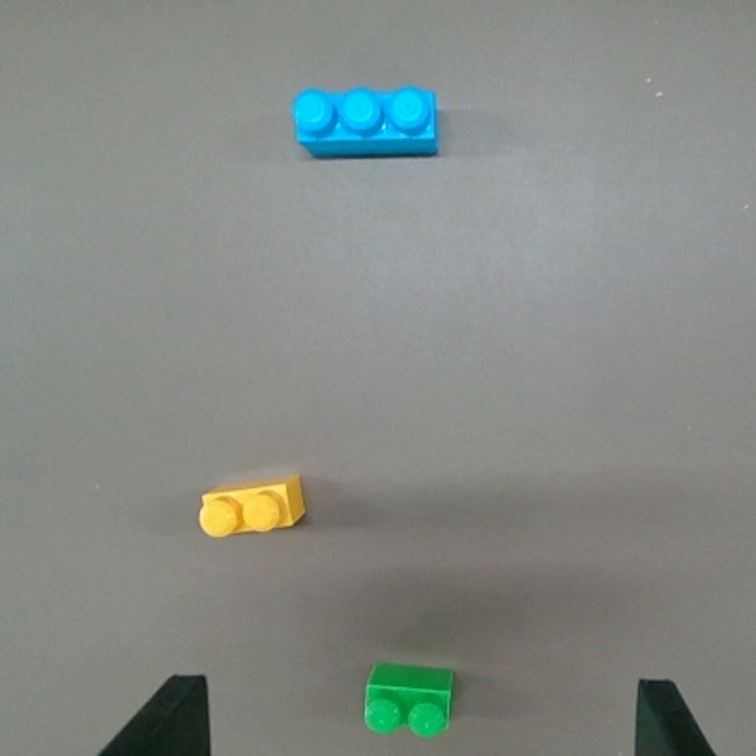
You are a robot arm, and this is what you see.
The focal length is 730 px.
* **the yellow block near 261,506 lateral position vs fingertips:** left: 13.9cm
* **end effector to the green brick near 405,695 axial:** 35.4cm
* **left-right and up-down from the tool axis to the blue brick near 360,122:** left: 6.5cm, up: 23.3cm
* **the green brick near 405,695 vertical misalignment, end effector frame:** down: 17.0cm
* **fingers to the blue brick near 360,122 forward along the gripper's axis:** 34.0cm
